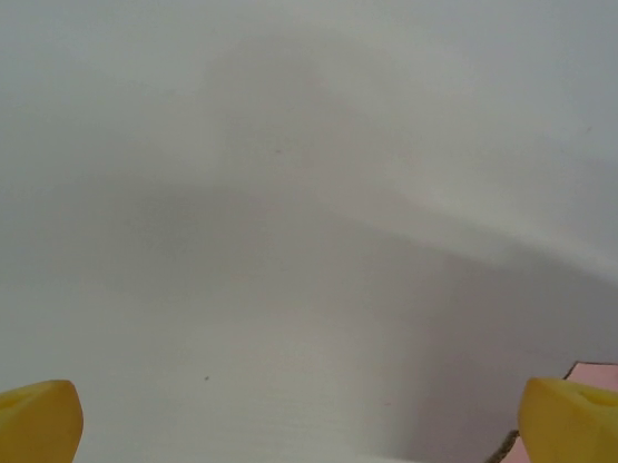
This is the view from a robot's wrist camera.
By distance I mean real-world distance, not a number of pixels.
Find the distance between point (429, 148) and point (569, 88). approximately 156 mm
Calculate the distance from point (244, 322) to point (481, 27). approximately 292 mm
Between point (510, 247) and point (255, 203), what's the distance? approximately 166 mm
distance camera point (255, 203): approximately 236 mm
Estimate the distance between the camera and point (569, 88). approximately 351 mm
